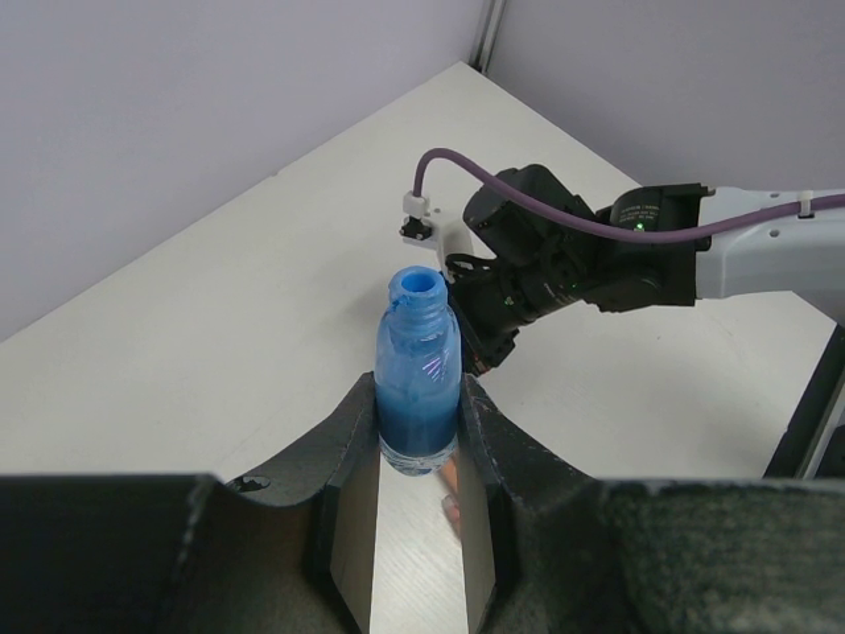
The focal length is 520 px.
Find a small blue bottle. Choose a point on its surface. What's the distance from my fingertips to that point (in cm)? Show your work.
Where the fingertips would meet: at (420, 384), depth: about 14.9 cm
Small blue bottle: at (417, 346), depth: about 10.8 cm
Forward = object depth - fingertip depth = 10.8 - 14.9 = -4.1 cm
Right of the fingertips: about 0.0 cm
Down from the fingertips: about -1.3 cm
Total distance = sqrt(forward^2 + right^2 + down^2) = sqrt((-4.1)^2 + 0.0^2 + (-1.3)^2) = 4.3 cm
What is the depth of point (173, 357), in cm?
54.8
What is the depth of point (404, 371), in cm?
11.0
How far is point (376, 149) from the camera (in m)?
0.734
